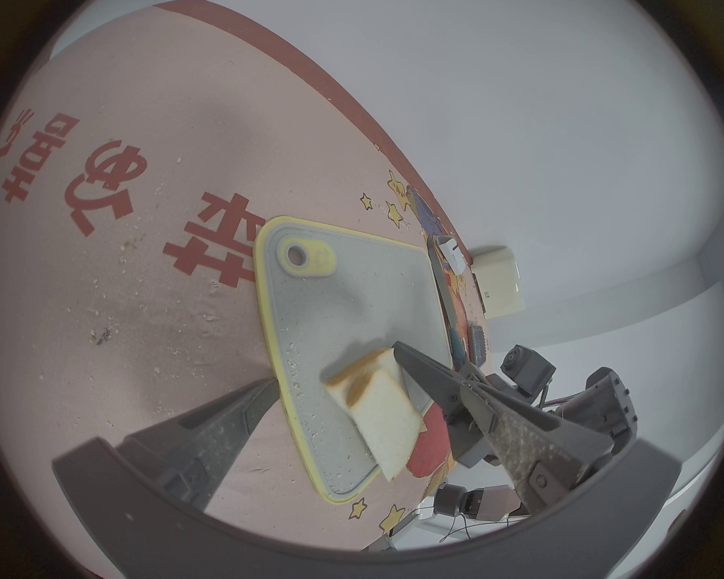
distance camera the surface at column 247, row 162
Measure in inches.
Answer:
4.1
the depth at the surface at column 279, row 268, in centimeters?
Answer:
11.0
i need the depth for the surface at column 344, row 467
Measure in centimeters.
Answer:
11.0
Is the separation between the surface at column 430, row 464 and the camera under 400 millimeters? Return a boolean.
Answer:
true
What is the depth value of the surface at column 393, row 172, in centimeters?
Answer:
28.7
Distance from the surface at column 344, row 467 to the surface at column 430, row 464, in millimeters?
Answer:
160
